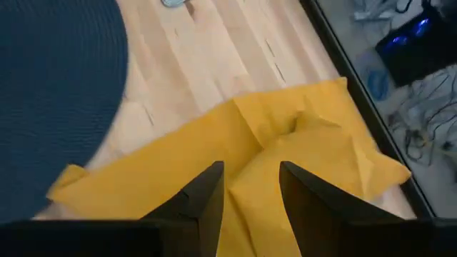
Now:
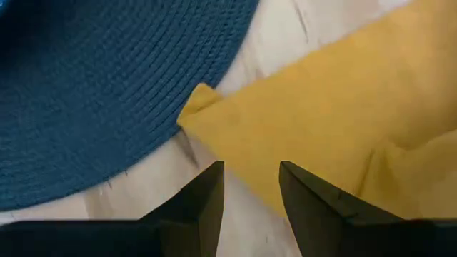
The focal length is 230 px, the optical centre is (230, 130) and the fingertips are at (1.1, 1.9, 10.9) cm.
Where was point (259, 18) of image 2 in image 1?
[120, 119]
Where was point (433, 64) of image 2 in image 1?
[233, 137]
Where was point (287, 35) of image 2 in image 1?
[140, 128]
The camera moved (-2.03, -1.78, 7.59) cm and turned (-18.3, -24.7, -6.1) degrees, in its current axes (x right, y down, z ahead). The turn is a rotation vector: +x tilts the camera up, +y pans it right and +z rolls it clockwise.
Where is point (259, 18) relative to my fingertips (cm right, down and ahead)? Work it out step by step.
Same point in image 1: (120, 119)
Lens distortion: small
With the camera's turn undone = (120, 119) rotated by (18.3, 24.7, 6.1) degrees = (229, 39)
Parallax in x = 229 - 259 = -30 px
Pixels from centre = 229 - 230 = -1 px
Depth = (focal length * move right - pixels from centre * move ahead) / parallax = (230 * (-2.03) - (-1) * 7.59) / (-30) = (-466.9 - (-7.59)) / (-30) = -459.31 / (-30) = 15.3 cm
Right of the camera = (x - centre x) * depth / focal length = (259 - 230) * 15.3 / 230 = 1.9 cm
Down from the camera = (y - centre y) * depth / focal length = (18 - 130) * 15.3 / 230 = -7.5 cm
Offset = (right, down, depth) - fingertips = (1.9, -7.5, 15.3) - (1.1, 1.9, 10.9) = (0.8, -9.4, 4.4) cm
If I closed now, would that point be between the fingertips? no
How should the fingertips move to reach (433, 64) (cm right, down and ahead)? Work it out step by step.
Same point in image 1: (233, 137)
Lens distortion: small
With the camera's turn undone = (233, 137) rotated by (18.3, 24.7, 6.1) degrees = (346, 63)
Parallax in x = 346 - 433 = -87 px
Pixels from centre = 346 - 230 = 116 px
Depth = (focal length * move right - pixels from centre * move ahead) / parallax = (230 * (-2.03) - 116 * 7.59) / (-87) = (-466.9 - 880.44) / (-87) = -1347.34 / (-87) = 15.5 cm
Right of the camera ≈ 13.9 cm
Down from the camera ≈ -4.5 cm
Offset = (right, down, depth) - fingertips = (13.9, -4.5, 15.5) - (1.1, 1.9, 10.9) = (12.8, -6.4, 4.6) cm
If I closed now, would that point be between the fingertips? no
